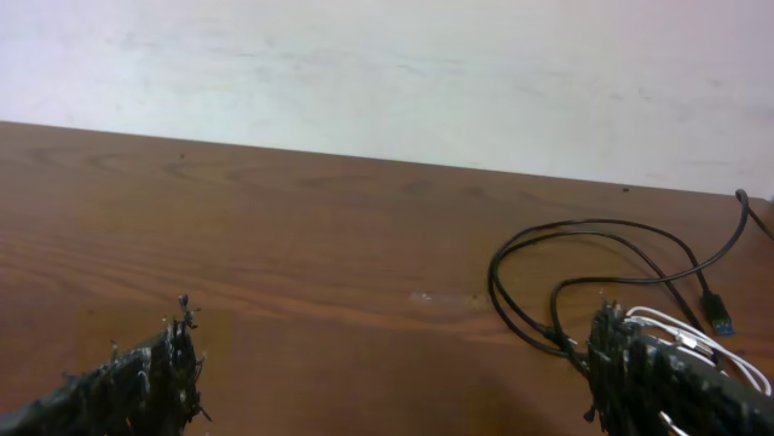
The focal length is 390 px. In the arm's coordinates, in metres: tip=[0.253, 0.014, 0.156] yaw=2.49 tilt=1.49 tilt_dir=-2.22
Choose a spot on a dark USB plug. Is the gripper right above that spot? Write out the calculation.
Dark USB plug: at (716, 313)
Spot straight below the gripper: below the picture
Gap right in the picture ≈ 0.311 m
Gap up in the picture ≈ 0.203 m
Picture right, in the arm's axes = (cos(yaw), sin(yaw)) = (cos(2.49), sin(2.49)) = (-0.795, 0.606)
Picture up, in the arm's axes = (-sin(yaw), cos(yaw)) = (-0.606, -0.795)
Move = gap right * picture right + gap up * picture up = 0.311 * (-0.795, 0.606) + 0.203 * (-0.606, -0.795) = (-0.370, 0.027) m
Goal = tip + move = (0.253, 0.014) + (-0.370, 0.027) = (-0.117, 0.041) m
Distance to move = sqrt((-0.370)^2 + 0.027^2) = 0.371 m
Lined up (within 0.02 m)? 0.371 >= 0.02, so no
